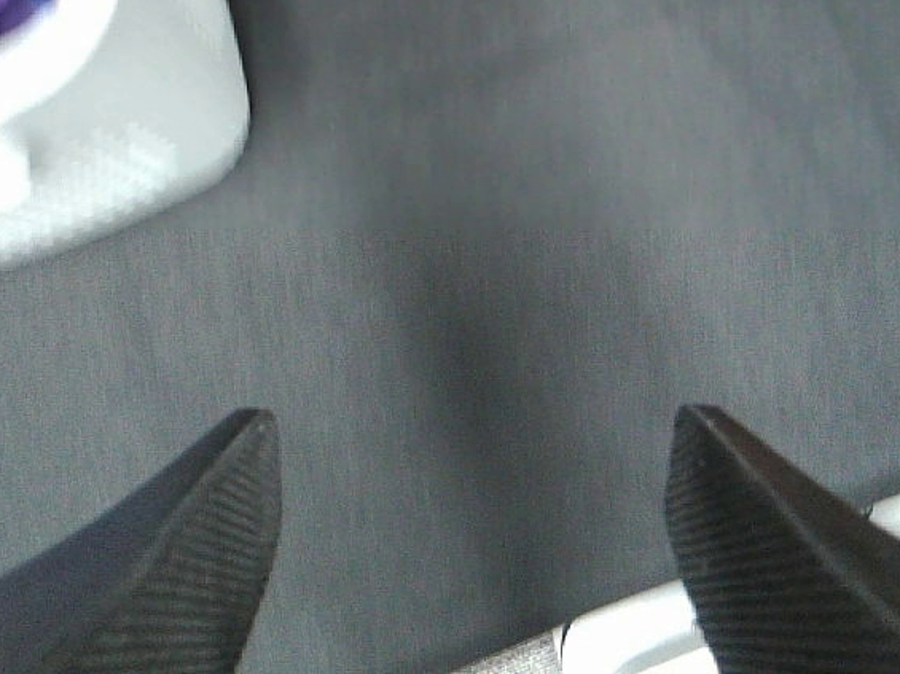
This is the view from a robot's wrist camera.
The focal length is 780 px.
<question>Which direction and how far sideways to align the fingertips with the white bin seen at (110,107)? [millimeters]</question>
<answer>122 left</answer>
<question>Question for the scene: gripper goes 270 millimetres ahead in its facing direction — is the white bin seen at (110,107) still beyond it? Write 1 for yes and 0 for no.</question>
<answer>0</answer>
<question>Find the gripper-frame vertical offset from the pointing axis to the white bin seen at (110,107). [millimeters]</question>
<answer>24 up</answer>
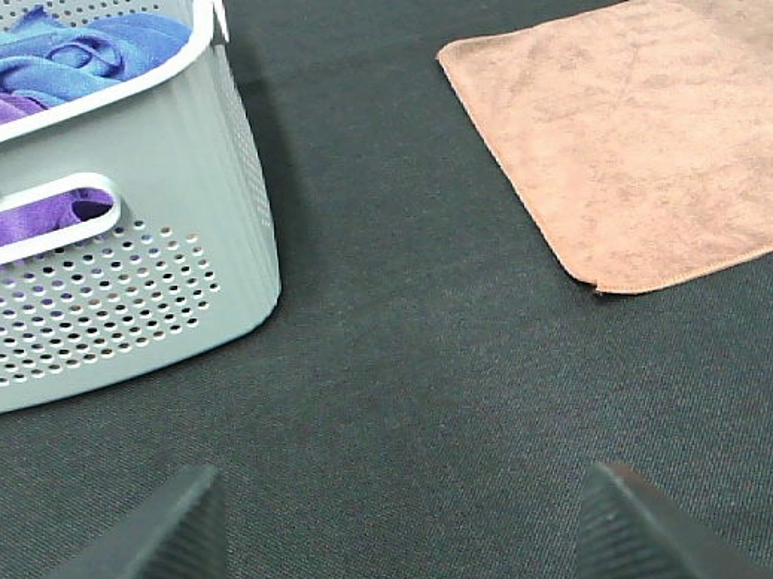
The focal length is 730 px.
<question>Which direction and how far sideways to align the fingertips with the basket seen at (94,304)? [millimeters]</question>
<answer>160 left</answer>
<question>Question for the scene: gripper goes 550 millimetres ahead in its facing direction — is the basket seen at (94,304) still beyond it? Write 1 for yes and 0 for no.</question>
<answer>0</answer>
